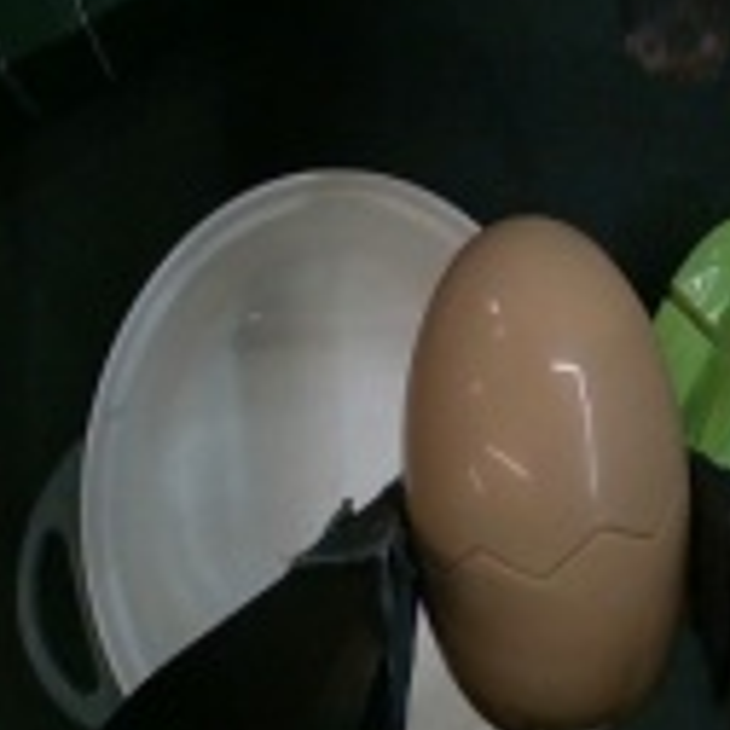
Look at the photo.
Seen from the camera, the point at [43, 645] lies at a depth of 8.9 in.
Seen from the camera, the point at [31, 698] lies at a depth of 9.6 in.
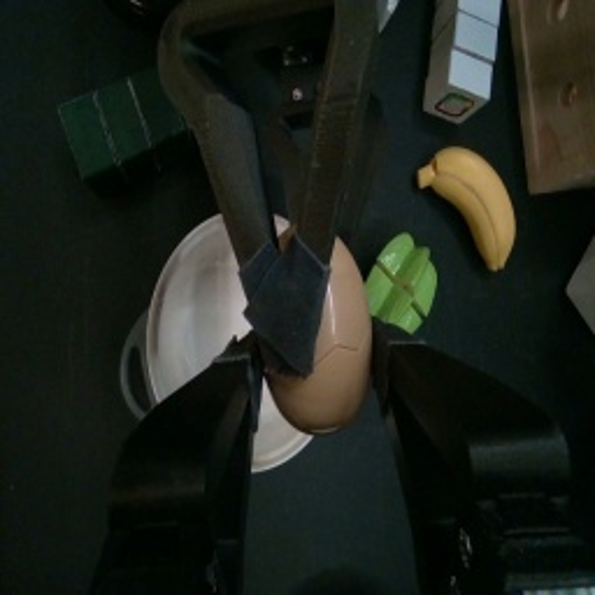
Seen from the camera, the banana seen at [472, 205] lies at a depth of 10.4 in.
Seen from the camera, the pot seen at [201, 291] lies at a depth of 9.3 in.
